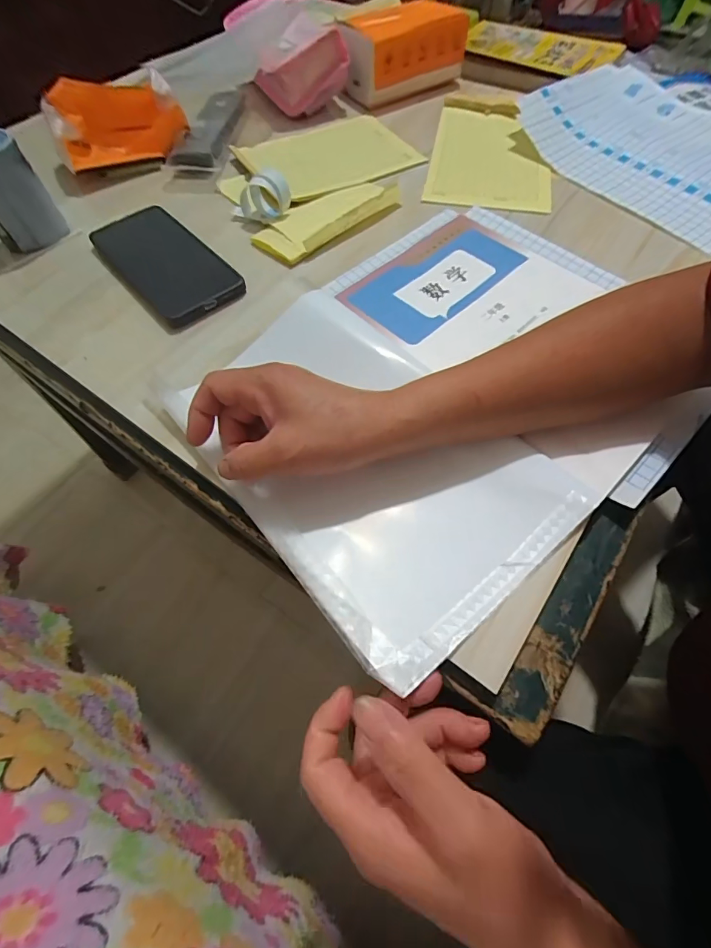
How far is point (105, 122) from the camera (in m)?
0.422
